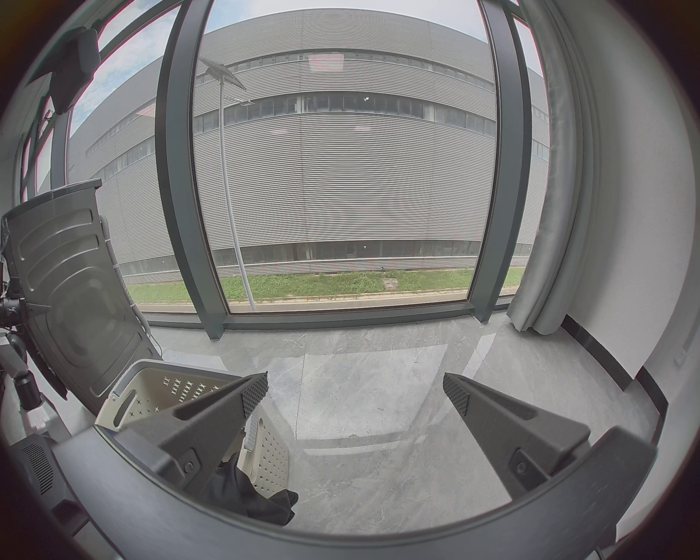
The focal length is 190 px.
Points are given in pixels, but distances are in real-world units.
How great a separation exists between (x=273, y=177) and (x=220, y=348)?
0.83 metres

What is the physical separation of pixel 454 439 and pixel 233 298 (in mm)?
1149

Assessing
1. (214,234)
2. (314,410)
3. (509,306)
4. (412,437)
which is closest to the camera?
(412,437)

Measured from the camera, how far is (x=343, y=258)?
88.3 cm

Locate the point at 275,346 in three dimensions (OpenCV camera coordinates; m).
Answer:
(-0.357, 0.313, 0.833)

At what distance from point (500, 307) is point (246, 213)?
1.53 meters

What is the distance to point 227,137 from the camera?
577 mm

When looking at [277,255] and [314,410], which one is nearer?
[314,410]

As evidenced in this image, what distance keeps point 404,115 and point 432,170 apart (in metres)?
0.27

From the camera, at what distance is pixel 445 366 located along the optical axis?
0.71 m

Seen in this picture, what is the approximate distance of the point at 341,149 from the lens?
662mm

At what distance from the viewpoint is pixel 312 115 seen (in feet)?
1.92

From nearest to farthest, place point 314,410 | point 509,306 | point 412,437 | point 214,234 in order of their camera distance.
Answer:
1. point 412,437
2. point 314,410
3. point 214,234
4. point 509,306

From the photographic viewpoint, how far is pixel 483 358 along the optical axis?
72.5 cm

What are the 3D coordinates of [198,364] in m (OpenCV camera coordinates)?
(-0.703, 0.392, 0.684)

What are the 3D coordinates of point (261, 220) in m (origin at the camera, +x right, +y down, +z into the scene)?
(-0.390, -0.260, 0.761)

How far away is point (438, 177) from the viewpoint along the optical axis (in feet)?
2.43

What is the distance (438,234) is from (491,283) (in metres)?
0.40

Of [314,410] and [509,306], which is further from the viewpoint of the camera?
[509,306]

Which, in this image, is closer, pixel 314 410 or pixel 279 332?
pixel 314 410

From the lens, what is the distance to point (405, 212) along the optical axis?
80.6cm

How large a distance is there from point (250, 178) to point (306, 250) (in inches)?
15.51

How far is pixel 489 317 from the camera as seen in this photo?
3.080 feet
